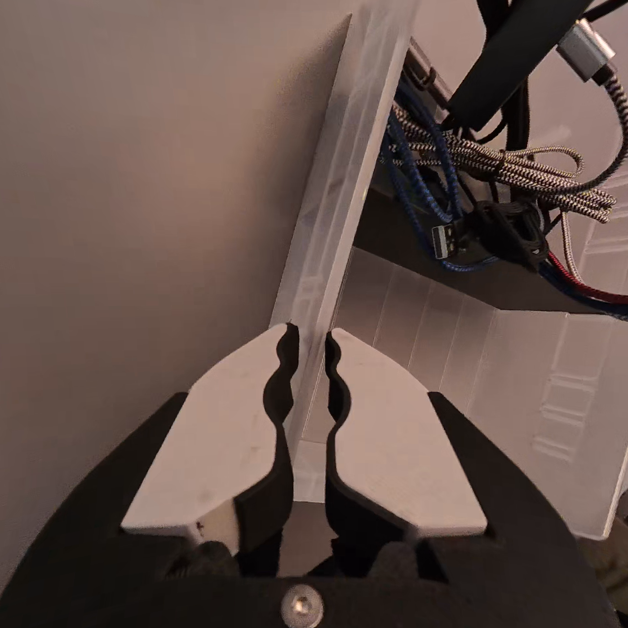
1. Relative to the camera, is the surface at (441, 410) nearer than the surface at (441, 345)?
yes
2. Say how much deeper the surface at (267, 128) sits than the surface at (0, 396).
0.053 meters
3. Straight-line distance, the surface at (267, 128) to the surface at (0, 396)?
0.196 meters
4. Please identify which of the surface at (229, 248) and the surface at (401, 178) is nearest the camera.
the surface at (401, 178)
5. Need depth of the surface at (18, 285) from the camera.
0.172 meters
